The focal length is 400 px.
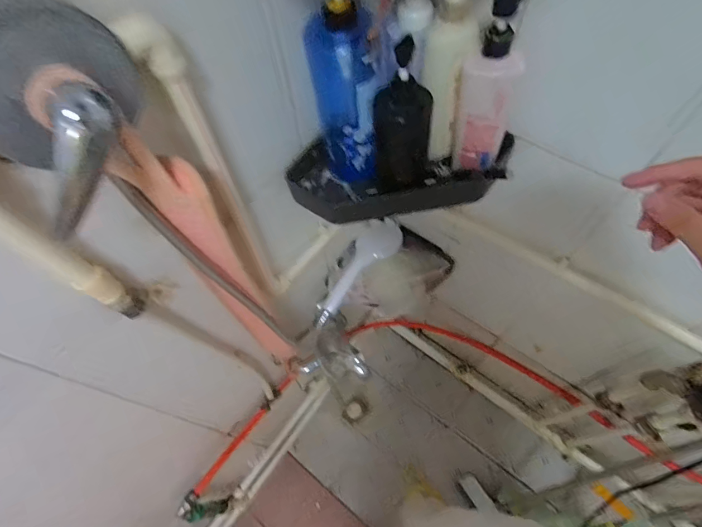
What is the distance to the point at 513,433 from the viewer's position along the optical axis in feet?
4.22

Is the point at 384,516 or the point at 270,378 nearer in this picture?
the point at 270,378

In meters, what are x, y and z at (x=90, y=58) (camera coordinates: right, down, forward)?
(-0.171, -0.134, 0.259)

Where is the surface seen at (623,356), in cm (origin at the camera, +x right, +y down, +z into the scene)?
(58.0, 19.8, 84.2)

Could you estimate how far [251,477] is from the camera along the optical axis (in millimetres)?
1113

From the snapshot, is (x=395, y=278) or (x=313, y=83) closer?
(x=313, y=83)

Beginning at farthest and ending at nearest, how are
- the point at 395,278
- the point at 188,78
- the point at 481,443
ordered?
the point at 481,443 > the point at 395,278 > the point at 188,78

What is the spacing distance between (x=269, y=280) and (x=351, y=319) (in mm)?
611

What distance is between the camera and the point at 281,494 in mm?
1237

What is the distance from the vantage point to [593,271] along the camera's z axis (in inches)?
25.17

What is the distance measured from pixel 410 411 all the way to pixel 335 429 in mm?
268

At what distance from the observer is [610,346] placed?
0.86m

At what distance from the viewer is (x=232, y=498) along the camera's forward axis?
102.8cm

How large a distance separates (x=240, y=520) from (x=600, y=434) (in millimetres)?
1059

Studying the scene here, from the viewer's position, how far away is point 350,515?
3.986 ft

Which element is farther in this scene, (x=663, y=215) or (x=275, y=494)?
(x=275, y=494)

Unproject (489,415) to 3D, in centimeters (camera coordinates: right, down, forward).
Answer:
(46.5, 51.0, 132.6)

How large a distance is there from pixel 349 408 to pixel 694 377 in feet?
3.10

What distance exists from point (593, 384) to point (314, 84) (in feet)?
2.89

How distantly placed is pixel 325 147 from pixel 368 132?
67mm

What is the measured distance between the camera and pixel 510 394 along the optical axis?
3.920 ft

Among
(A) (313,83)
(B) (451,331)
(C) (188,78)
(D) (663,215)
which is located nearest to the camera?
(D) (663,215)

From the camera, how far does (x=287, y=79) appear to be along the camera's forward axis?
1.541 ft
